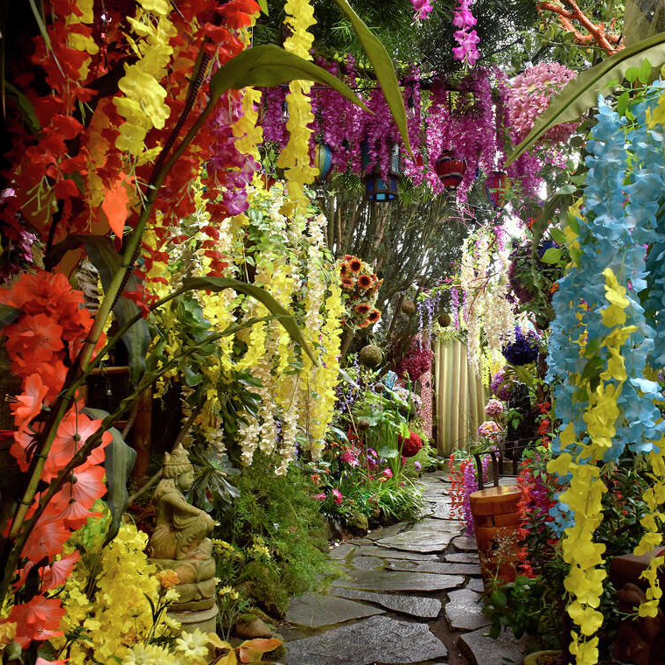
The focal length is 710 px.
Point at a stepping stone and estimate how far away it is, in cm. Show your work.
Location: (399, 582)
Edges: (336, 580), (461, 584)
Apparent size = sqrt((461 - 336)^2 + (584 - 580)^2) = 125 px
True size ≈ 58.4 cm
Distance from the camera = focal length * true size / apparent size = 710 * 58.4 / 125 = 331.7 cm
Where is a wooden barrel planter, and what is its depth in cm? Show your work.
Location: (496, 531)
Edges: (494, 486), (500, 584)
Apparent size = sqrt((500 - 494)^2 + (584 - 486)^2) = 98 px
True size ≈ 40.8 cm
Distance from the camera = focal length * true size / apparent size = 710 * 40.8 / 98 = 295.6 cm
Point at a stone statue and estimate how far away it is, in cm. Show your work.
Location: (185, 545)
Edges: (171, 453), (198, 629)
Apparent size = sqrt((198 - 171)^2 + (629 - 453)^2) = 178 px
True size ≈ 57.9 cm
Distance from the camera = focal length * true size / apparent size = 710 * 57.9 / 178 = 230.9 cm
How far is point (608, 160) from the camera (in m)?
1.100
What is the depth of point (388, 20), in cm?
300.7
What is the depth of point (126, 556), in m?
1.690
